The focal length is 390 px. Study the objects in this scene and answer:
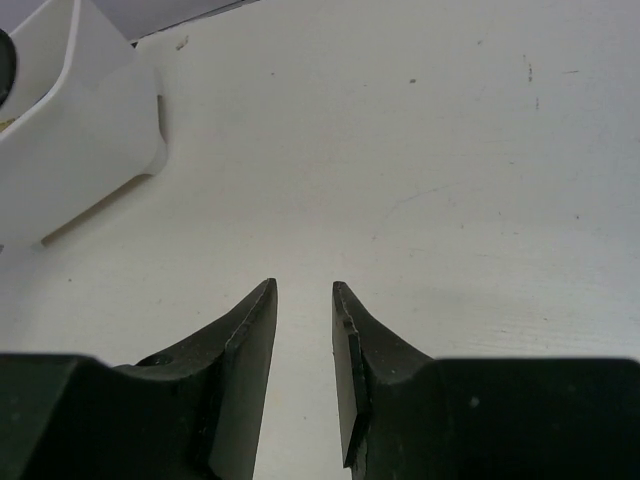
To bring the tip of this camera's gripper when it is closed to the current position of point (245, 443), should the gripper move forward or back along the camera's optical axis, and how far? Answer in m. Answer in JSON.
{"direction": "back", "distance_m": 0.061}

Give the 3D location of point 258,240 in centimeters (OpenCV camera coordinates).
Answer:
(-6.7, -0.6, 42.3)

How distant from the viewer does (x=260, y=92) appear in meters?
0.524

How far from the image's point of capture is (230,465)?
0.079 meters

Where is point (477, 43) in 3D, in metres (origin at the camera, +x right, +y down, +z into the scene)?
(0.159, -0.205, 0.392)

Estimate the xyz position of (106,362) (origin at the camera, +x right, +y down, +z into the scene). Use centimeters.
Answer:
(-25.3, 13.8, 45.9)

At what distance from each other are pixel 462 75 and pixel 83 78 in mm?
411

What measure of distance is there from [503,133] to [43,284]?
65.3 cm

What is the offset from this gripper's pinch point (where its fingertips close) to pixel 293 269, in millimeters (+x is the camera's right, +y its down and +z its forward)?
(-20, 7, 238)

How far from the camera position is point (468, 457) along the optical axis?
2.9 cm

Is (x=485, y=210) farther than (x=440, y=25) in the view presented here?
No

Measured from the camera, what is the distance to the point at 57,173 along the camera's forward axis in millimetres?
504

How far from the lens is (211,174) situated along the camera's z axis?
0.505m

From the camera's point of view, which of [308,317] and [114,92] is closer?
[308,317]

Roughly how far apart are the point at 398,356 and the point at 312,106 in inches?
17.01

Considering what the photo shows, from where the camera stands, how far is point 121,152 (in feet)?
1.685

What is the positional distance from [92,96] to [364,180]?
0.331 metres

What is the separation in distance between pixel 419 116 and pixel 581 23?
158 millimetres

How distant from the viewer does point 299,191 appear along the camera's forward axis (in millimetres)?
424

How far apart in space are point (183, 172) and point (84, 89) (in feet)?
0.481

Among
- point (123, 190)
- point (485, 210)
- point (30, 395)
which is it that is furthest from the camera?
point (123, 190)

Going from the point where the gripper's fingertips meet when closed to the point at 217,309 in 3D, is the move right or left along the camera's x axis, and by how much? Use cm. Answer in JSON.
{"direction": "left", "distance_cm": 10.2}

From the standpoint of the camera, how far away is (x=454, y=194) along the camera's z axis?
13.39 inches

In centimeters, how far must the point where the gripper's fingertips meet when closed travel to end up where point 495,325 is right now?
19.6

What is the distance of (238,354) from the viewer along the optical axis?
8.1 cm

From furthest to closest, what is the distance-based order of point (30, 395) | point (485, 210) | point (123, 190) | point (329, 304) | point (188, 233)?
point (123, 190) → point (188, 233) → point (329, 304) → point (485, 210) → point (30, 395)

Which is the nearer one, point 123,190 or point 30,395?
point 30,395
